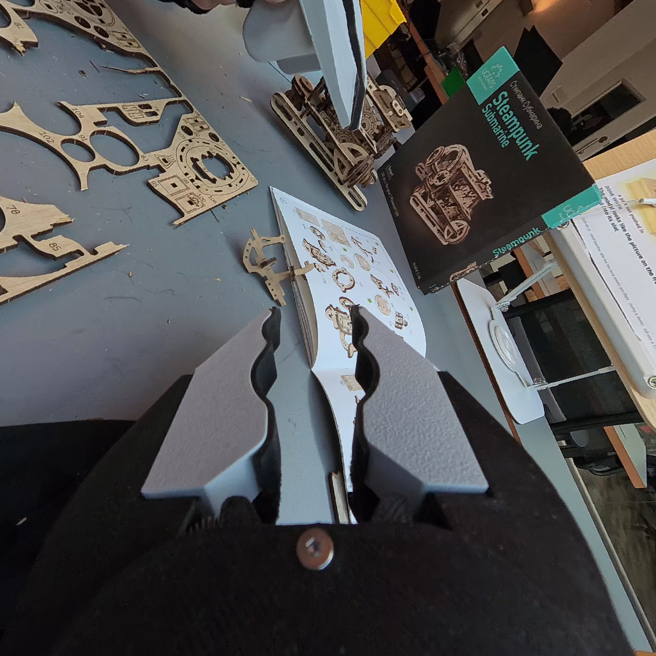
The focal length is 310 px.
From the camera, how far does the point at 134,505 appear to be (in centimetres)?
5.8

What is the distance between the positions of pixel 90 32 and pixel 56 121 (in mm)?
76

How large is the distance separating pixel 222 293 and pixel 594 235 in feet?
1.366

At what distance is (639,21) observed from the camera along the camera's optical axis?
3.621 meters

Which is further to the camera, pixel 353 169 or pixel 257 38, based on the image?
pixel 353 169

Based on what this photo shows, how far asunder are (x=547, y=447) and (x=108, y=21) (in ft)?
2.087

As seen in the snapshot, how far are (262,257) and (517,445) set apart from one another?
0.164 meters

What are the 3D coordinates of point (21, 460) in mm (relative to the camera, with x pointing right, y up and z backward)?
(-85, -37, -82)

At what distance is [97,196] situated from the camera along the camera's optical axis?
0.148 m

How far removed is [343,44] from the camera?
0.170 metres

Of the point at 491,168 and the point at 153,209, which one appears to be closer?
the point at 153,209

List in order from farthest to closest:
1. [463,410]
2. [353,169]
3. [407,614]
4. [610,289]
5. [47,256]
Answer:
[610,289] → [353,169] → [47,256] → [463,410] → [407,614]

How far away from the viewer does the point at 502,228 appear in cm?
30.3

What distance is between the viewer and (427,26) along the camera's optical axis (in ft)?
6.581

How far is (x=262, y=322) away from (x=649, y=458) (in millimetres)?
2759

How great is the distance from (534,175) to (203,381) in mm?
337

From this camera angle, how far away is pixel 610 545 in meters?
2.952

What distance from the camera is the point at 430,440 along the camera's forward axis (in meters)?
0.073

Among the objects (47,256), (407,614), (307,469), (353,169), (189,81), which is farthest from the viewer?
(353,169)

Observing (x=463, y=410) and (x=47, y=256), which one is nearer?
(x=463, y=410)

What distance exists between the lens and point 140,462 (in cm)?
6.6

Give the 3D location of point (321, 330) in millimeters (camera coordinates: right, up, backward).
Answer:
(-5, -2, -198)

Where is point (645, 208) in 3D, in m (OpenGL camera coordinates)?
(0.348, 0.131, -0.352)
